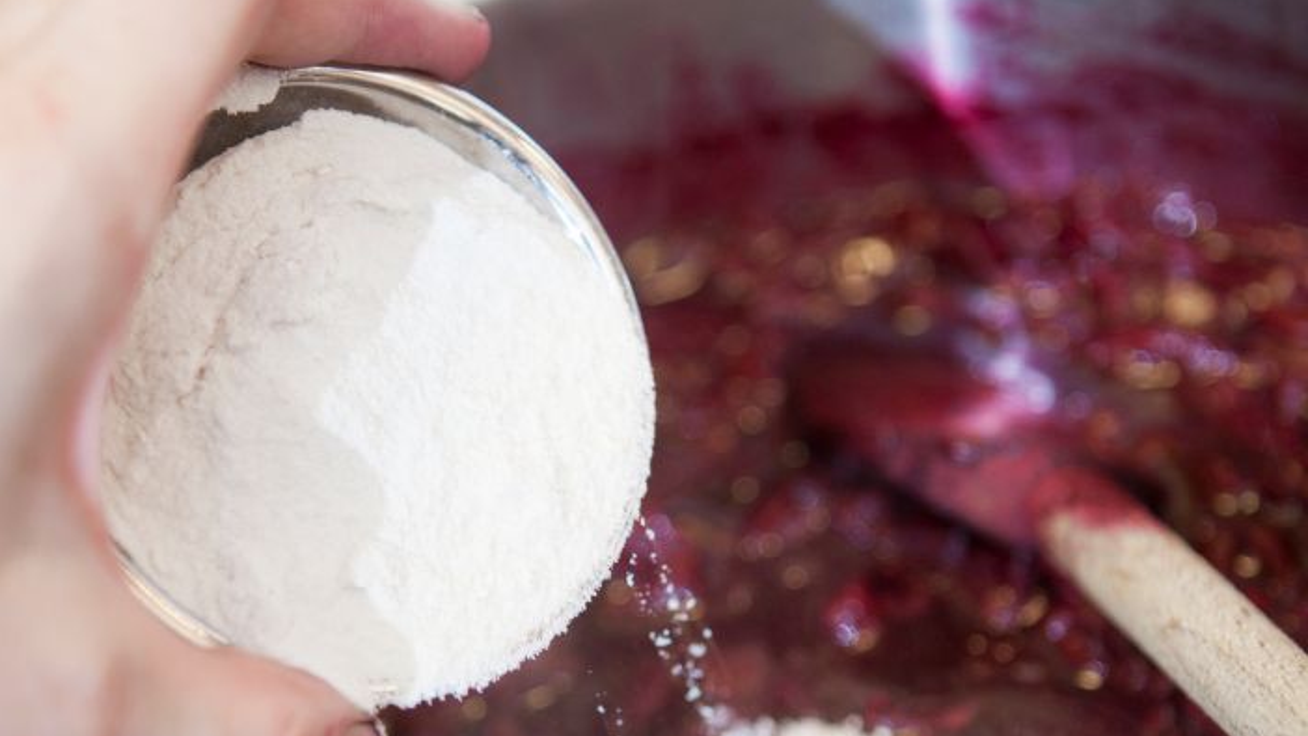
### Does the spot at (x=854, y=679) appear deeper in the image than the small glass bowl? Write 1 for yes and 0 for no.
1

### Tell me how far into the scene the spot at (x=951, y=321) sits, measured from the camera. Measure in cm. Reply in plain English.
From the viewpoint of this photo, the spot at (x=951, y=321) is 54.7 cm away.

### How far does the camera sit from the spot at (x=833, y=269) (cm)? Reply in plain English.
The spot at (x=833, y=269) appears at a camera distance of 55.9 cm.

